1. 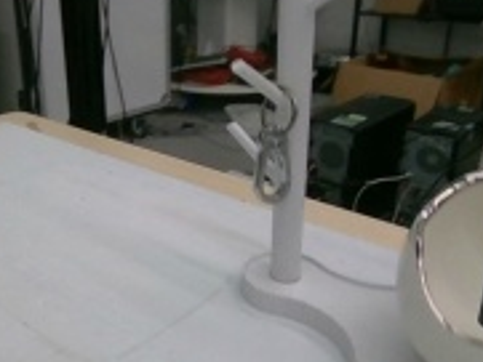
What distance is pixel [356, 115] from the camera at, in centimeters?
180 centimetres
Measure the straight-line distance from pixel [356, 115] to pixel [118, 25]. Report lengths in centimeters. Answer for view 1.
123 centimetres
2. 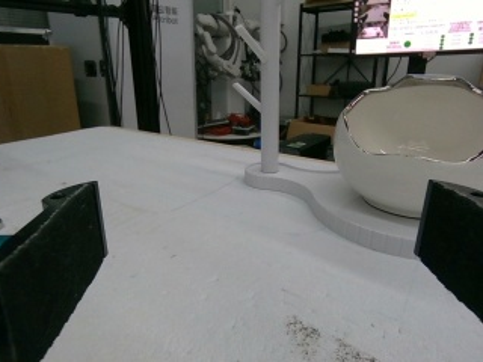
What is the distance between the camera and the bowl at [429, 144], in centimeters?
30 centimetres
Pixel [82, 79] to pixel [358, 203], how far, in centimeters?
247 centimetres
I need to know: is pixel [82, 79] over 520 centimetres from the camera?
Nope
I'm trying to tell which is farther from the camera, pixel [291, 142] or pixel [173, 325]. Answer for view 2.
Pixel [291, 142]
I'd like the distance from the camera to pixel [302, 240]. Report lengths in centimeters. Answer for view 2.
26 centimetres
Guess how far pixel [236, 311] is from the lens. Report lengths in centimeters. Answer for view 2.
19 centimetres
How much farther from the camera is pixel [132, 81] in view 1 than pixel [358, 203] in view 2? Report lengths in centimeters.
236 centimetres
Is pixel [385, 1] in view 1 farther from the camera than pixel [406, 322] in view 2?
Yep
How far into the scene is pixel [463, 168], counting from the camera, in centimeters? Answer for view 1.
191 centimetres
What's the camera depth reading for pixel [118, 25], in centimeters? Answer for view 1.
251 centimetres
